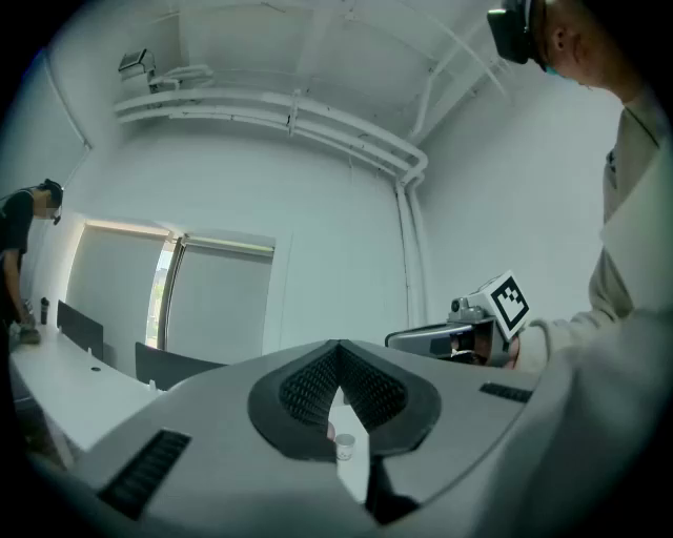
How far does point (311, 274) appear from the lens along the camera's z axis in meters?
1.035

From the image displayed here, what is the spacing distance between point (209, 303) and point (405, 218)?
6.080 ft

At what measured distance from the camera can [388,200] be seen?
163.1 centimetres

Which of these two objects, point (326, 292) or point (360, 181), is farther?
point (360, 181)

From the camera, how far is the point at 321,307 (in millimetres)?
992

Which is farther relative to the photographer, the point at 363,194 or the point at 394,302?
the point at 363,194

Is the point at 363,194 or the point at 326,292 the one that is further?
the point at 363,194

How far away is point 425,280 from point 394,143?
4.430 feet

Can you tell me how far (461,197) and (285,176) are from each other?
5.293 ft

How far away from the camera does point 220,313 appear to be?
886 millimetres

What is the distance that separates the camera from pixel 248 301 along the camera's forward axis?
0.981 metres

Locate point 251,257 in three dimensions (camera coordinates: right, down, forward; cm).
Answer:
(-62.2, -6.3, 107.3)

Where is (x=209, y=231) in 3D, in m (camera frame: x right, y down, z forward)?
(-0.844, -0.231, 0.875)

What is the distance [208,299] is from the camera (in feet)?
2.881

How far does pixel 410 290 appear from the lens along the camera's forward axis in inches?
50.23

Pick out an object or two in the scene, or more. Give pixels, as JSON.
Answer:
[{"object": "small white paper cup", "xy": [343, 450]}]

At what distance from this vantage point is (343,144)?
1.391 meters

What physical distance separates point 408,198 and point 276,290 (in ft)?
5.759
